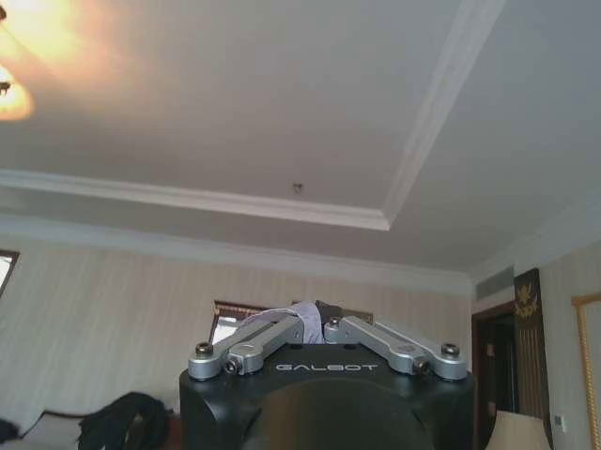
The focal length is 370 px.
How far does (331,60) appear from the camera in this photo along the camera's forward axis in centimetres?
153.6

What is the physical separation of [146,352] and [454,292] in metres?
3.155

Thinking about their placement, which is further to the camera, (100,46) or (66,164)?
(66,164)

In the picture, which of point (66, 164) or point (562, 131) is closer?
point (562, 131)

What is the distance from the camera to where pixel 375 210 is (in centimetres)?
291.6

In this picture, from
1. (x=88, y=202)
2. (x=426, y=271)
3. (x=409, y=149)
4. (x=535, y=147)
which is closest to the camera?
(x=535, y=147)

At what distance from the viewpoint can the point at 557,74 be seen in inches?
51.45

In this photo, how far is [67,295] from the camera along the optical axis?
12.884ft

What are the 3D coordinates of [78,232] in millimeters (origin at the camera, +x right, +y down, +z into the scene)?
(-2495, 66, 4191)

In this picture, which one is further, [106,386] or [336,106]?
[106,386]

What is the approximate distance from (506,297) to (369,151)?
1812 mm

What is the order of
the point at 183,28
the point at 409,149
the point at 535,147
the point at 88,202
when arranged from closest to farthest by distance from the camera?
the point at 183,28 → the point at 535,147 → the point at 409,149 → the point at 88,202

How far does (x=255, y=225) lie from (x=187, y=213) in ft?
2.014

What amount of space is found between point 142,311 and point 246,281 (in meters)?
1.128

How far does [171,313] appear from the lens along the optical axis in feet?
12.437

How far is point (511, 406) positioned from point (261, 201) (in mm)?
2769

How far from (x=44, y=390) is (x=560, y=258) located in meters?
4.564

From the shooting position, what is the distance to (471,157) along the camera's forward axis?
1850mm

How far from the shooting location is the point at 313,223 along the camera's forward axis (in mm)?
3041

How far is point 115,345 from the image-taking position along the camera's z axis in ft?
12.166

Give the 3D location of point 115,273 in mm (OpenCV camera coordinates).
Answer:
(-1971, 504, 3990)

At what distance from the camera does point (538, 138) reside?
64.73 inches

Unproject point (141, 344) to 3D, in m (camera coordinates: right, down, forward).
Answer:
(-1.561, 1.190, 3.696)
